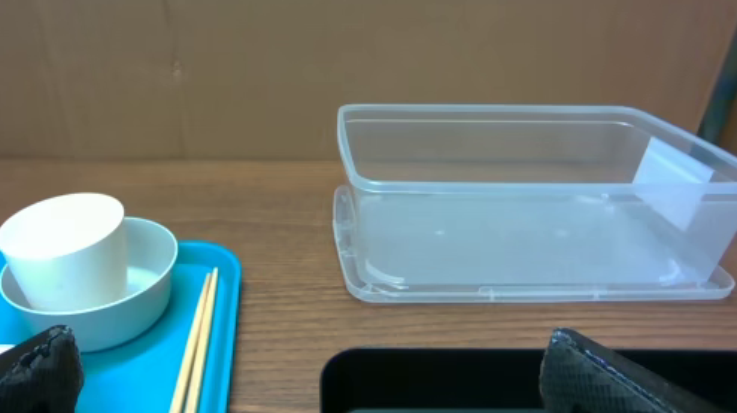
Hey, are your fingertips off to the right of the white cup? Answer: Yes
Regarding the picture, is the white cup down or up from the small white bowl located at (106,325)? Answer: Up
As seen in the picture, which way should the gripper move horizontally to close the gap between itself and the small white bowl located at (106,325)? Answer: Left
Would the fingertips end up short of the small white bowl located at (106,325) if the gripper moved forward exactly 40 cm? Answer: No
